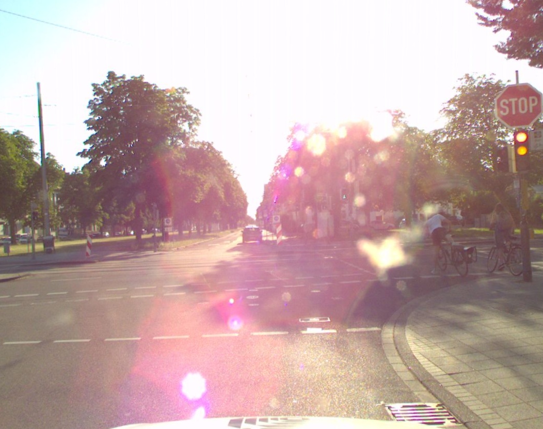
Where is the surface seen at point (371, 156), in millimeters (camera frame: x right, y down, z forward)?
(6434, -3701, 32647)

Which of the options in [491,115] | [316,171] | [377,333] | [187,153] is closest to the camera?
[377,333]

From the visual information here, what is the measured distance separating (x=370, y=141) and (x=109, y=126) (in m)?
18.7

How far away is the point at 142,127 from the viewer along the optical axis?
39.5m

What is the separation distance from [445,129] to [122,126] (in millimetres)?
23724

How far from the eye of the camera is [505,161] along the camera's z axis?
34012mm

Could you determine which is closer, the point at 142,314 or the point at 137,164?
the point at 142,314

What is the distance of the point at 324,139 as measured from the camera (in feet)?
125

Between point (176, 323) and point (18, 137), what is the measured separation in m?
70.0

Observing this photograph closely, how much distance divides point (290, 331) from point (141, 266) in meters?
13.2

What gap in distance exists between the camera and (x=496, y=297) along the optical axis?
8663 millimetres

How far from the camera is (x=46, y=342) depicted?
6.83 meters

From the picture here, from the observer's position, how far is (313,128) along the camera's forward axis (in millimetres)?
48278

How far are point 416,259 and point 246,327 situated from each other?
10.8 metres

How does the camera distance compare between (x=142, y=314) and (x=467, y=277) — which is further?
(x=467, y=277)

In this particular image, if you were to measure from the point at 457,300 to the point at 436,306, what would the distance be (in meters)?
0.67

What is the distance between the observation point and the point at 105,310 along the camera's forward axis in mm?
9510

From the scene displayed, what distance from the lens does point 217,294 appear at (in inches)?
431

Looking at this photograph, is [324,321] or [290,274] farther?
[290,274]

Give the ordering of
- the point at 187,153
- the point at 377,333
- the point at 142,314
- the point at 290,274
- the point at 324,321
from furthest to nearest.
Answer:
the point at 187,153 → the point at 290,274 → the point at 142,314 → the point at 324,321 → the point at 377,333

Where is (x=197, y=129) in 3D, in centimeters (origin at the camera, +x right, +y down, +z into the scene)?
(-738, -826, 4942)

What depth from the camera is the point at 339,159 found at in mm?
33005

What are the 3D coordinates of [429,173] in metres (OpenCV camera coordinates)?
(10.26, -2.64, 32.95)
